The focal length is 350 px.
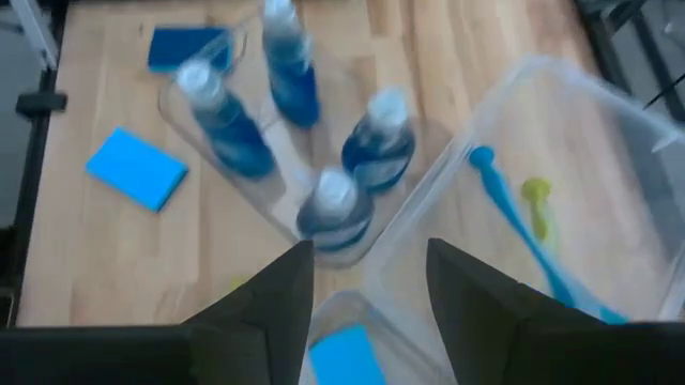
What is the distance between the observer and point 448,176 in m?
0.42

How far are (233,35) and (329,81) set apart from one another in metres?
0.15

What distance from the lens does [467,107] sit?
1.471 ft

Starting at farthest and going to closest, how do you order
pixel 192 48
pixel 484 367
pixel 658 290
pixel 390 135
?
pixel 192 48 > pixel 658 290 > pixel 390 135 > pixel 484 367

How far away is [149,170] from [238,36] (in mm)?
221

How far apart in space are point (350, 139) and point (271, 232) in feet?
0.51

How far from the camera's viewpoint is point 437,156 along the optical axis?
42.8cm

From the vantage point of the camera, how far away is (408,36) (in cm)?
48.2

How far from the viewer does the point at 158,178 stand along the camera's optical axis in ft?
1.33

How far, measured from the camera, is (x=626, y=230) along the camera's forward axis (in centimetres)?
40.1

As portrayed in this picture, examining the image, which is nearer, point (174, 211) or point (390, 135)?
point (390, 135)

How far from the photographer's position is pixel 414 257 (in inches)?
15.43

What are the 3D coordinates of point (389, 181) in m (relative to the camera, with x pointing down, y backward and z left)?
(-0.015, -0.382, -0.055)

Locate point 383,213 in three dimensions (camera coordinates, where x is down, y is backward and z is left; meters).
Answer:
(0.022, -0.407, -0.052)

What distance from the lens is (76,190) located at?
16.37 inches

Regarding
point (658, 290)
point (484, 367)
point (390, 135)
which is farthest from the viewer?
point (658, 290)

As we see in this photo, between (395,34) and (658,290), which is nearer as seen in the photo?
(658,290)

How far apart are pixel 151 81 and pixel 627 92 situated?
0.62 meters

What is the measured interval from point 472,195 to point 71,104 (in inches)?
20.67

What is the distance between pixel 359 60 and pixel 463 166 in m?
0.20

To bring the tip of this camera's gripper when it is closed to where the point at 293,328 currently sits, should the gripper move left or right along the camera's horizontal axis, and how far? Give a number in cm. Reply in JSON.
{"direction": "left", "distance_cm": 2.0}

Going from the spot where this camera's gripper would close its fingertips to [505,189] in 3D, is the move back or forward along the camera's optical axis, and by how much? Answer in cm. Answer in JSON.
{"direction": "forward", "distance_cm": 23.4}

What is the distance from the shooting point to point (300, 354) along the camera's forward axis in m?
0.09

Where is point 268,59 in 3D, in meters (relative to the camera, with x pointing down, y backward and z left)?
(-0.134, -0.343, 0.070)

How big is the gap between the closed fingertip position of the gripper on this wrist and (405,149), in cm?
21.8

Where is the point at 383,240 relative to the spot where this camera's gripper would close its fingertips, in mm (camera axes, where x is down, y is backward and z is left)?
(33, -288, -40)

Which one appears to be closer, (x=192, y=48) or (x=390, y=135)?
(x=390, y=135)
